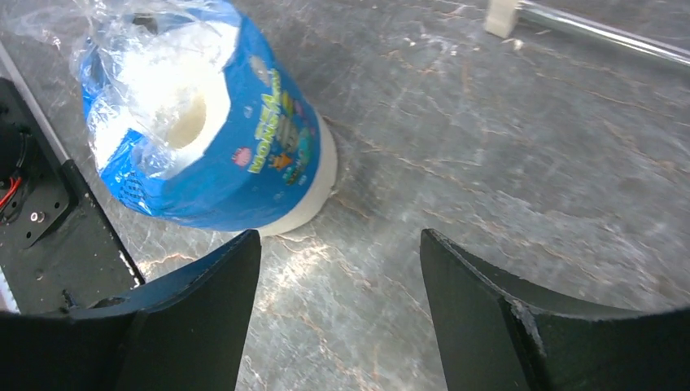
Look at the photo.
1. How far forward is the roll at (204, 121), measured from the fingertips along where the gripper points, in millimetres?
Looks like 33 mm.
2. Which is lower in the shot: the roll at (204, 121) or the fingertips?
In the shot, the fingertips appear lower than the roll at (204, 121).
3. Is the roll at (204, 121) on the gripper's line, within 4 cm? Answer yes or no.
no
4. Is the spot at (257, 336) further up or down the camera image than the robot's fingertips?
In the camera image, the spot at (257, 336) appears further down.
